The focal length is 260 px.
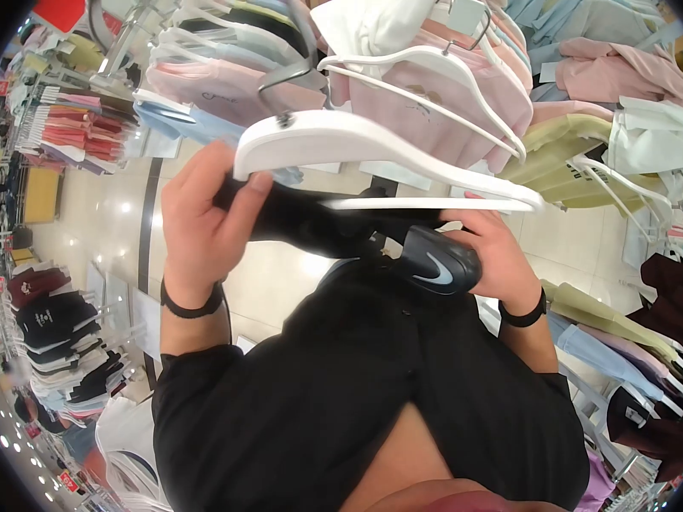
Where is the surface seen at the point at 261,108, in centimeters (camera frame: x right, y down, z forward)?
(-19.7, -35.5, 54.3)

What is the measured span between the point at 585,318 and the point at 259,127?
699 millimetres

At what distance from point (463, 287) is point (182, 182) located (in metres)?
0.282

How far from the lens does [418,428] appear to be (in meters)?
0.162

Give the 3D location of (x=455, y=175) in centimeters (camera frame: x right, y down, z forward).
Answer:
(6.7, -4.7, 13.9)

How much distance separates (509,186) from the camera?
0.157 meters

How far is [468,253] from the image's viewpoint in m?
0.263

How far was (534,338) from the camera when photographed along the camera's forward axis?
11.19 inches

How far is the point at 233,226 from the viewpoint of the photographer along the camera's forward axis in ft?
0.577

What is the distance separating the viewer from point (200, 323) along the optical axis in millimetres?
267

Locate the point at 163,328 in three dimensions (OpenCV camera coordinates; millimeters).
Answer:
(-230, 93, 272)

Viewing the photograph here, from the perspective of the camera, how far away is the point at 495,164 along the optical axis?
21.57 inches

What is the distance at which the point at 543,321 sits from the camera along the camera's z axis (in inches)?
11.54

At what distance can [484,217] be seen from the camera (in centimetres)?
27.6
